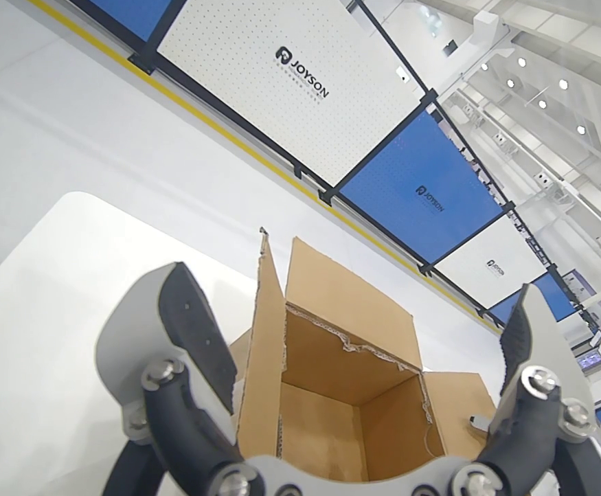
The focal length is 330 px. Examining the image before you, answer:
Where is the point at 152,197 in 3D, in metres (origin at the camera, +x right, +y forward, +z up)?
(-0.642, 1.560, 0.219)

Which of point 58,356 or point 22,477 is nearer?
point 22,477

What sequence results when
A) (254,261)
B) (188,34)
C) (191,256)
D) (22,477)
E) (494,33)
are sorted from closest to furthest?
(22,477) → (191,256) → (254,261) → (188,34) → (494,33)

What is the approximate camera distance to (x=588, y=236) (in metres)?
5.025

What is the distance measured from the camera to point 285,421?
49.8 centimetres

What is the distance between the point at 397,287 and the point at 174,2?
2440 millimetres

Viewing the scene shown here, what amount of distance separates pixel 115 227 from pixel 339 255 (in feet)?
6.444

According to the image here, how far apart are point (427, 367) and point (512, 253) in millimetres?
1879

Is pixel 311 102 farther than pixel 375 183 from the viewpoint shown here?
No

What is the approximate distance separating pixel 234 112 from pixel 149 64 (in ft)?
1.780

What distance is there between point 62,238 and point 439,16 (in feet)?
24.245

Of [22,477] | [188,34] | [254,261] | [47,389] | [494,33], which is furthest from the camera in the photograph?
[494,33]

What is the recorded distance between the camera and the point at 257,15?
6.579 ft

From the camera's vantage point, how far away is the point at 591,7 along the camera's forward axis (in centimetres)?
437.3

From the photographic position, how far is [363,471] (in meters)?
0.522

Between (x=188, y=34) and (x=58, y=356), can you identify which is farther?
(x=188, y=34)

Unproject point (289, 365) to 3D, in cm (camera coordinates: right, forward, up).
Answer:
(-1.7, 51.4, -18.5)

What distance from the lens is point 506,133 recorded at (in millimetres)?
5809

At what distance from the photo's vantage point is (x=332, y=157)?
258.8 cm

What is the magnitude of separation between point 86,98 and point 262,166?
3.439ft

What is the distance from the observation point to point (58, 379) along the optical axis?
1.195ft

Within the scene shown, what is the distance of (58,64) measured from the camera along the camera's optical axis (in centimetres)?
167.2

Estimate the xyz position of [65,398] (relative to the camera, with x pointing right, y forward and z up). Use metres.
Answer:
(-0.242, 0.357, -0.155)
